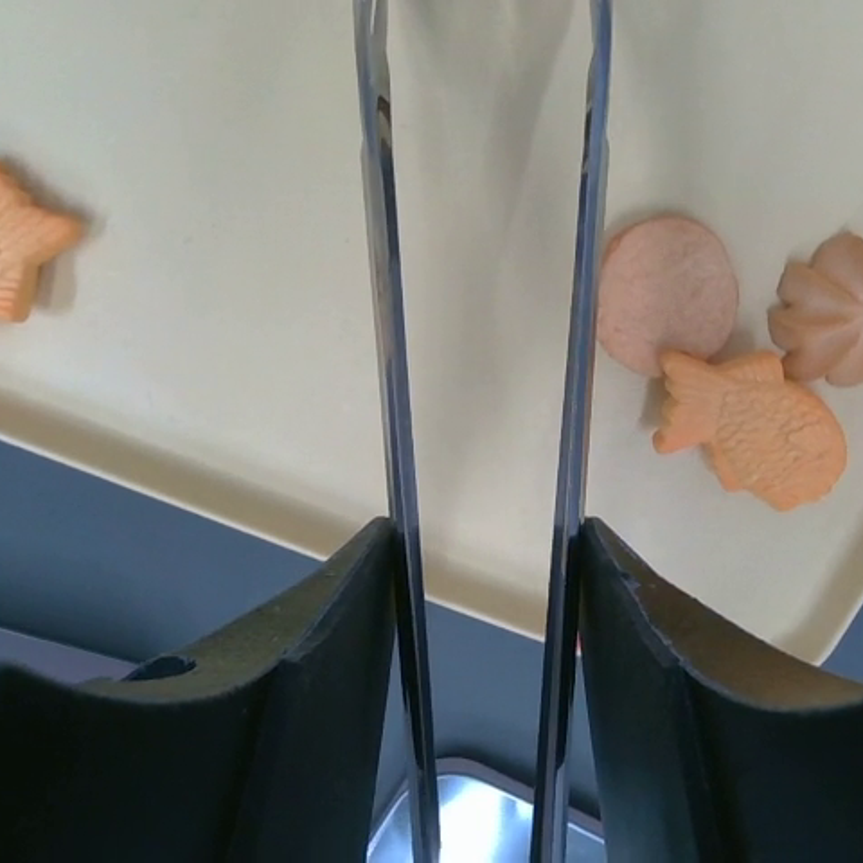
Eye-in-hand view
<question>If the tray near (191, 364) were slid sideways to the farther side edge of the photo, which edge would it reach, left or right?</question>
<answer>right</answer>
<question>Would the tray near (191, 364) appear on the left or right if this photo were shown unmirrored?</question>
<answer>left</answer>
<question>From the camera's view, which side of the pink cookie, right or left, is farther from the gripper?</question>
<answer>right</answer>
<question>A crop window starts centred on the image; to move it farther from the pink cookie, should it slide left or right?</question>
<answer>left</answer>
